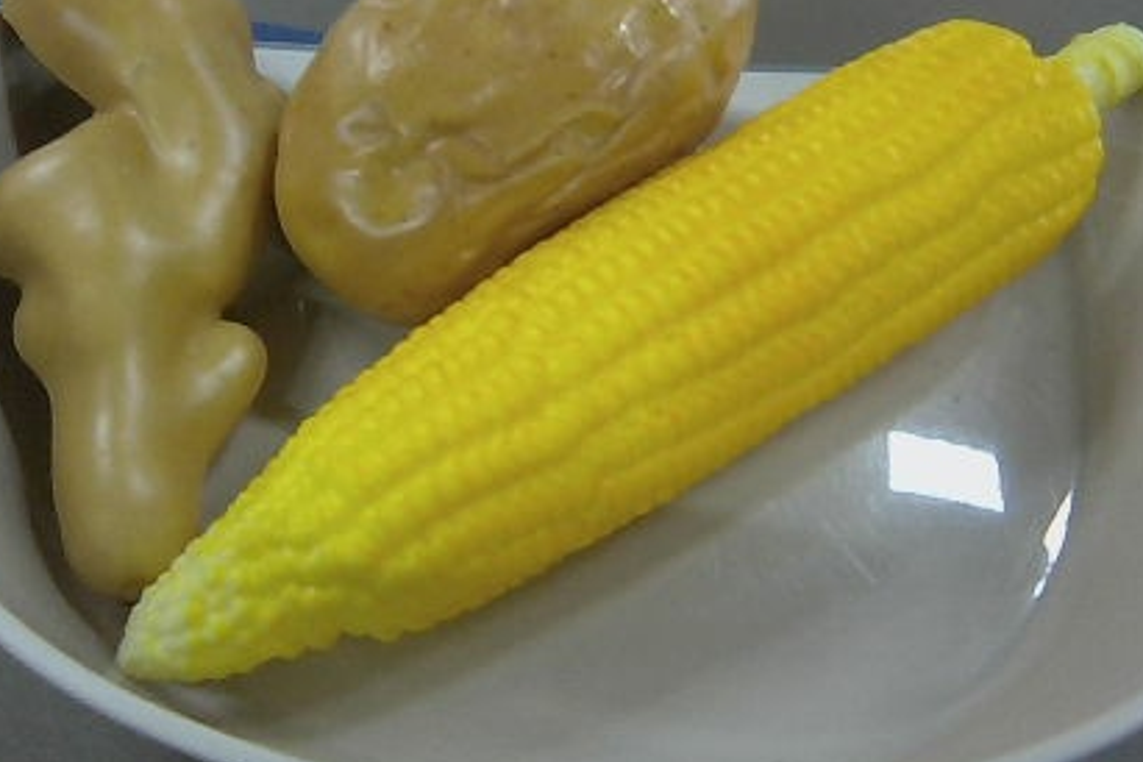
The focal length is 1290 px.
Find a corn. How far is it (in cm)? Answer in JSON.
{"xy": [738, 287], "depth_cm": 20.0}
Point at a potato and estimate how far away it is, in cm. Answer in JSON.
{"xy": [552, 51], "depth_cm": 21.2}
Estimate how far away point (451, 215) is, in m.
0.212
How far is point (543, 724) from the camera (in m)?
0.201
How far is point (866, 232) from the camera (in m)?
0.201
